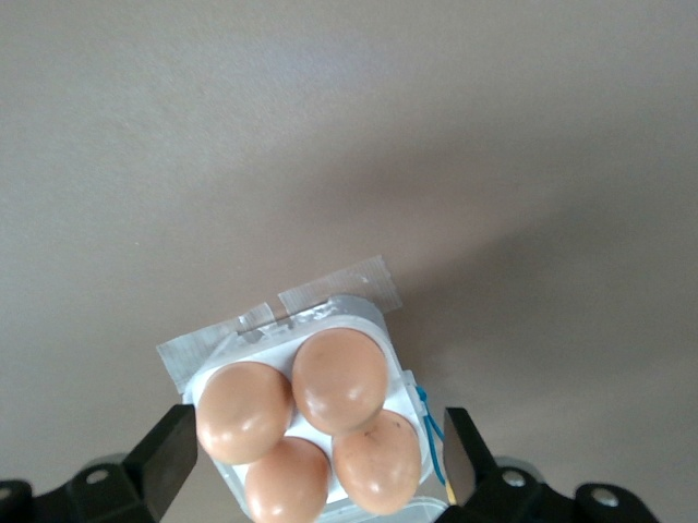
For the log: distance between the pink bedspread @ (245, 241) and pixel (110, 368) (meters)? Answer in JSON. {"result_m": null}
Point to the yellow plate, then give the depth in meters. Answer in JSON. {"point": null, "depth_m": null}
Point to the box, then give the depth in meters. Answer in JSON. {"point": [286, 328], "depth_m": 0.204}
